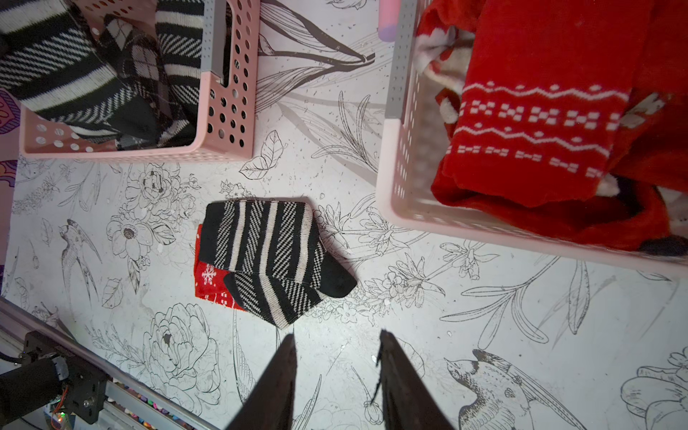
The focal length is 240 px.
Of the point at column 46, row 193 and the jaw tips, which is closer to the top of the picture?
the point at column 46, row 193
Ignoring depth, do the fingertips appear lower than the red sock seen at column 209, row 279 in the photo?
yes
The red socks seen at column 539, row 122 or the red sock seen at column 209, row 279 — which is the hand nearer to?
red socks
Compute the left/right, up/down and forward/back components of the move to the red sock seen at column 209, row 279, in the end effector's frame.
left: 0.155 m, down: 0.110 m and forward: 0.161 m
